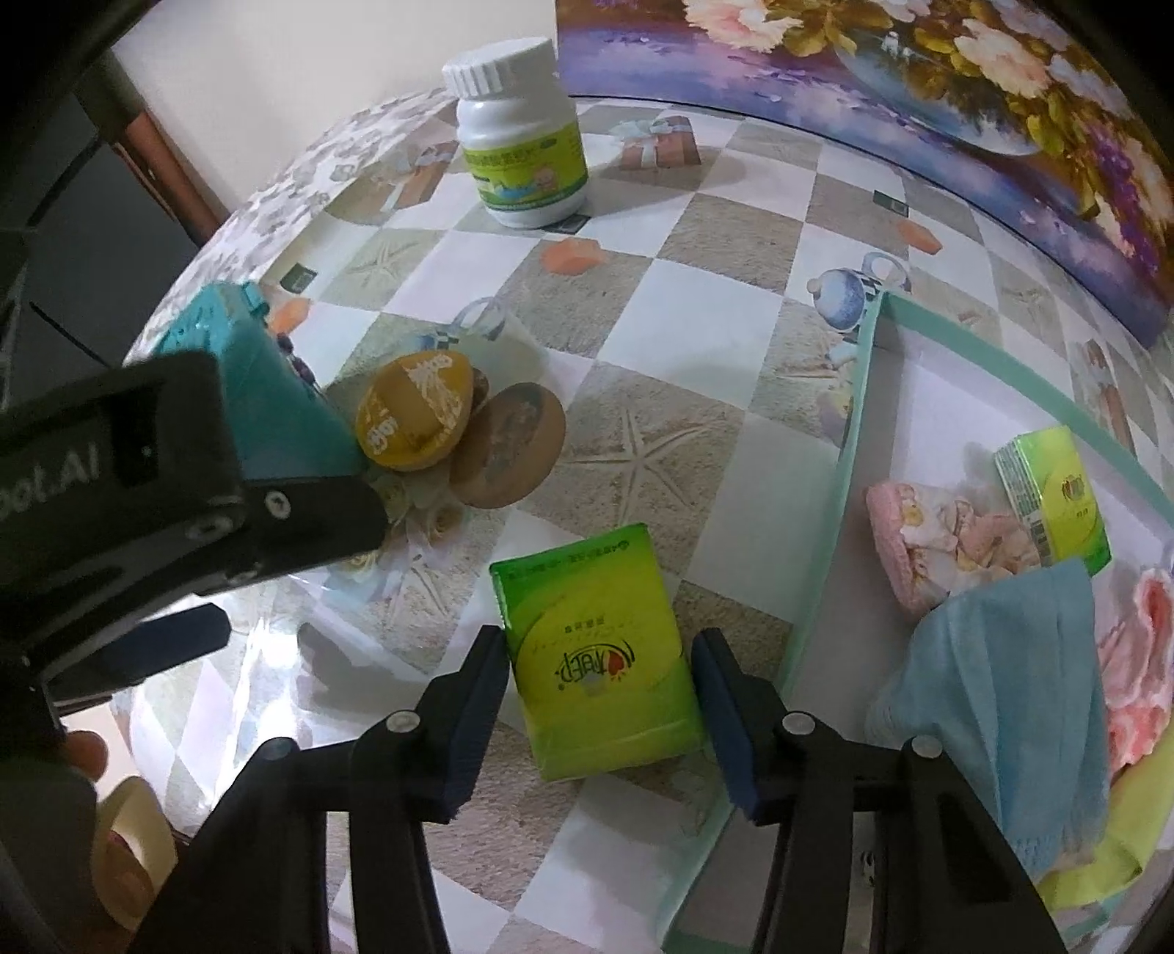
[request] To bring the yellow pod toward the green tissue pack, should the gripper drag it rightward in the image?
[reply] yes
[request] Compared with the green tissue pack, which side edge of the frame is the yellow pod closer to, left or right?
[reply] left
